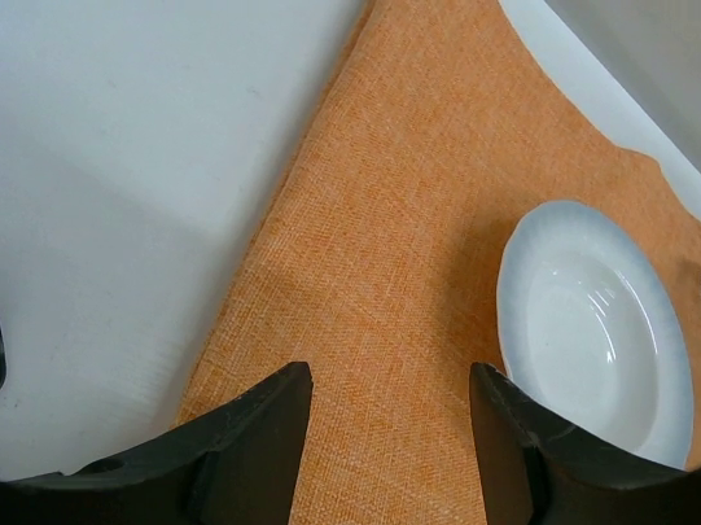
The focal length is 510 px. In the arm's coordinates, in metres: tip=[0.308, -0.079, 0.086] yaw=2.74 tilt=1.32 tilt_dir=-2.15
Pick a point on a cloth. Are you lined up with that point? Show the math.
Cloth: at (441, 135)
Spot straight below the gripper: (289, 415)
Error right in the picture ≈ 0.069 m
Error up in the picture ≈ 0.166 m
Picture right, in the arm's axes = (cos(yaw), sin(yaw)) = (cos(2.74), sin(2.74)) = (-0.920, 0.391)
Picture up, in the arm's axes = (-sin(yaw), cos(yaw)) = (-0.391, -0.920)
Move = error right × picture right + error up × picture up = 0.069 × (-0.920, 0.391) + 0.166 × (-0.391, -0.920) = (-0.128, -0.126) m
New position = tip + move = (0.308, -0.079) + (-0.128, -0.126) = (0.180, -0.205) m
Distance to move = √((-0.128)² + (-0.126)²) = 0.180 m
Lined up (within 0.02 m)? 0.180 ≥ 0.02, so no
